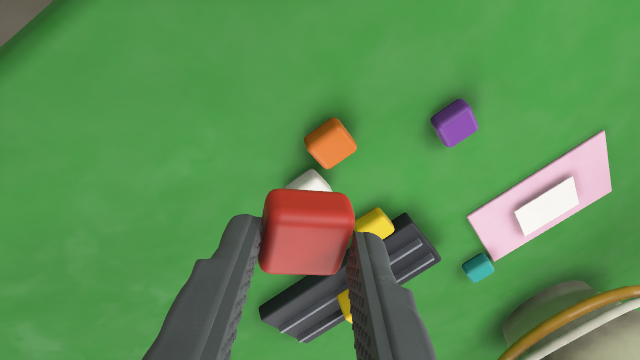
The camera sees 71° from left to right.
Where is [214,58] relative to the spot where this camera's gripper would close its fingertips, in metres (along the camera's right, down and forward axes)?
(-0.061, -0.100, 0.117)

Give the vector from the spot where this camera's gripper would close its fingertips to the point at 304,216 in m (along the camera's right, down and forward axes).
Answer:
(0.000, -0.011, -0.015)

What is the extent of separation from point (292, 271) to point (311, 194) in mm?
30

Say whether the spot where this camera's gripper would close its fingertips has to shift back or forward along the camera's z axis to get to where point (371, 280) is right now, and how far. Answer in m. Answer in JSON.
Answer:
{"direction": "back", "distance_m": 0.036}

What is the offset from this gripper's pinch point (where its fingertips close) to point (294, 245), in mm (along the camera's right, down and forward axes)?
(-3, -1, -10)

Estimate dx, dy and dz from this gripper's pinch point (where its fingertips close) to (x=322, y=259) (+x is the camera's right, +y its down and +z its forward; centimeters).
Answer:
(0.6, 0.5, -0.3)

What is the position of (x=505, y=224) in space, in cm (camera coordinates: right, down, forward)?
(21.0, 5.0, 50.8)

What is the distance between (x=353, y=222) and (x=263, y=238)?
0.032 meters

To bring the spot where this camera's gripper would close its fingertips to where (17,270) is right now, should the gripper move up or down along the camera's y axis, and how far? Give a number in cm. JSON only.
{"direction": "down", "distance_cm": 4.6}

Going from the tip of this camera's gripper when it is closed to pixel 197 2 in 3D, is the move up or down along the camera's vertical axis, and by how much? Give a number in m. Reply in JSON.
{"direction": "up", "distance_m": 0.126}

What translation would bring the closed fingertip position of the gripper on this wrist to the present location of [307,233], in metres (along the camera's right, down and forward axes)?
(0.001, -0.005, -0.013)

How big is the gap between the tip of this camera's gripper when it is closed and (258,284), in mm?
300

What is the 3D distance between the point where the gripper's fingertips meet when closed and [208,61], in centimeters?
16.6

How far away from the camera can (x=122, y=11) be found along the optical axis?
0.250 metres

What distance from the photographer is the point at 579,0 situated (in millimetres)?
339

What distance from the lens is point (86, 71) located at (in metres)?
0.265

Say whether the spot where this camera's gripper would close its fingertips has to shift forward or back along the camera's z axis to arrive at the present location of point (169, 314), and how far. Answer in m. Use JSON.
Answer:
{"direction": "back", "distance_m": 0.066}

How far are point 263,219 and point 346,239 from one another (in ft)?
0.099

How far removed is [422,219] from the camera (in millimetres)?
461

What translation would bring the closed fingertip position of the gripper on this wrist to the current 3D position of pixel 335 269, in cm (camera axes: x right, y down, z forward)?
(1.1, 1.0, 0.2)
